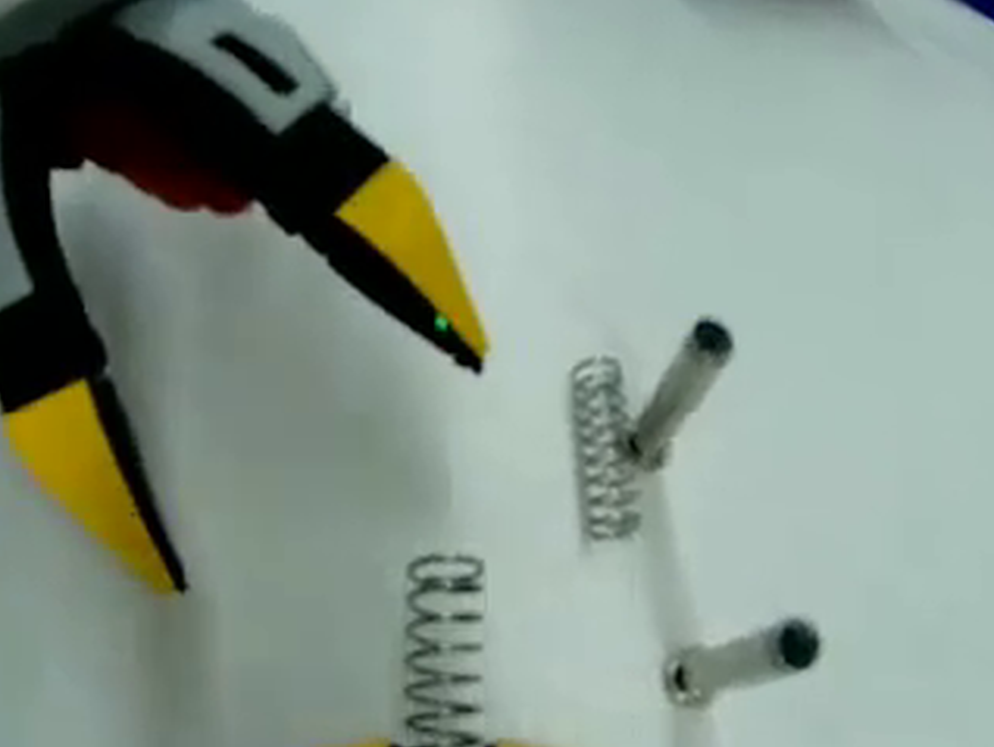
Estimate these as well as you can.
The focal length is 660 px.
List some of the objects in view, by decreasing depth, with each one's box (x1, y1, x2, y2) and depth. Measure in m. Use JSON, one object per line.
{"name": "metal cylinder", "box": [625, 319, 735, 472], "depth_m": 0.142}
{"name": "metal cylinder", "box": [663, 619, 822, 706], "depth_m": 0.112}
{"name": "black cap", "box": [775, 619, 822, 672], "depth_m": 0.111}

